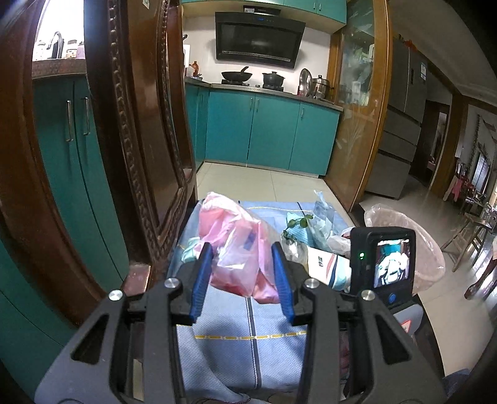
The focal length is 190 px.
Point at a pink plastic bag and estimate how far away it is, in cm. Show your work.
Location: (240, 239)
Edge pixels: (227, 291), (253, 214)
Size in pixels = √((253 - 227)² + (291 - 214)²) = 81 px
True size ≈ 5.5 cm
Depth = focal length · true size / size in pixels = 190 · 5.5 / 81 = 12.9 cm
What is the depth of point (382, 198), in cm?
174.0
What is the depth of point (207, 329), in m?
0.211
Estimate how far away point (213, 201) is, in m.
0.136
